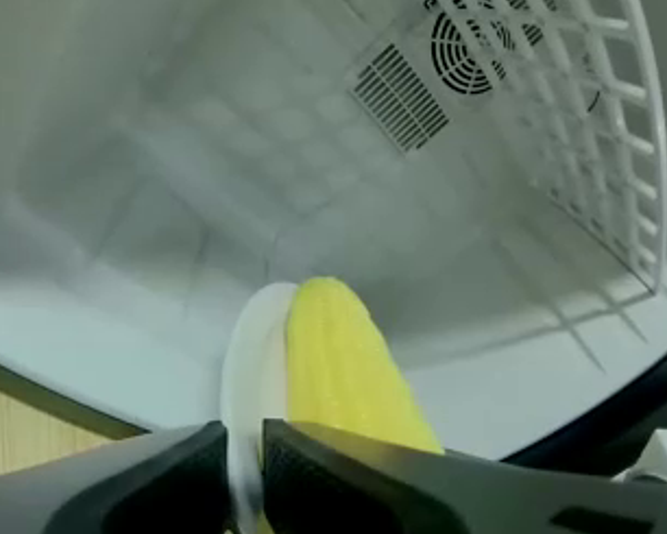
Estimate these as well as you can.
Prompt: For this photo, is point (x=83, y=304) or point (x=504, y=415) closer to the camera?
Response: Point (x=83, y=304)

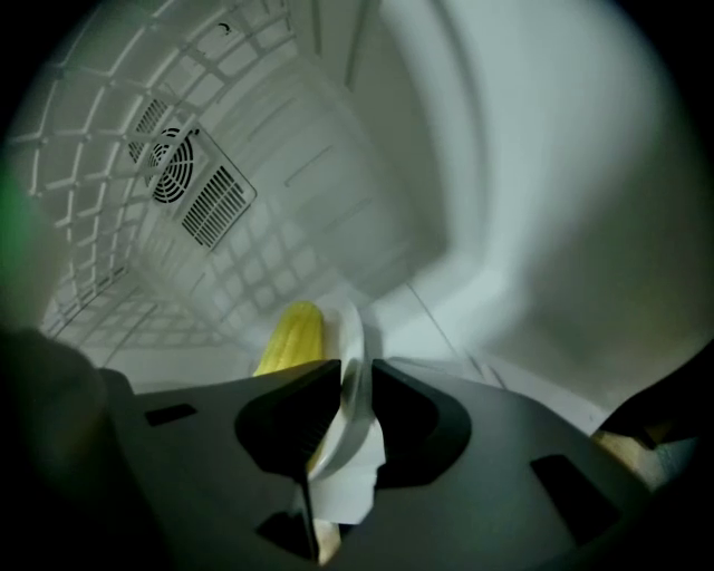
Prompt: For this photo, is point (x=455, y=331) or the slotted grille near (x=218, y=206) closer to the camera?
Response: Point (x=455, y=331)

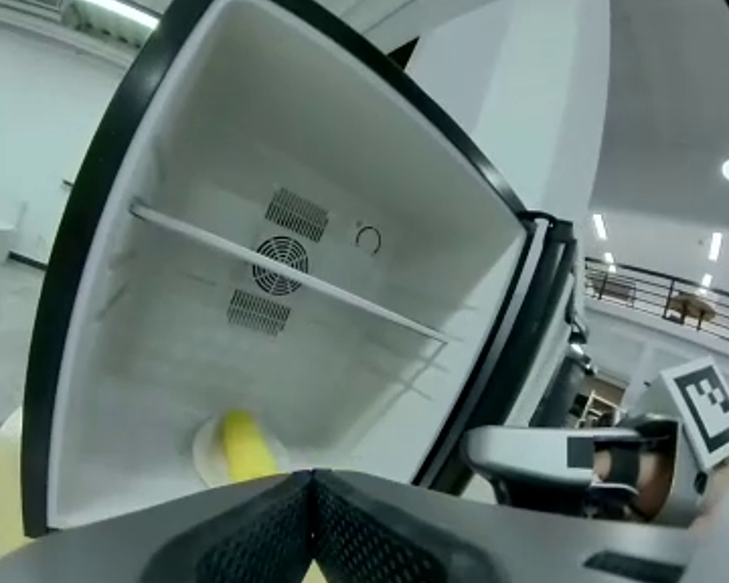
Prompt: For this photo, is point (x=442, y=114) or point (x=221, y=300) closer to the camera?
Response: Point (x=442, y=114)

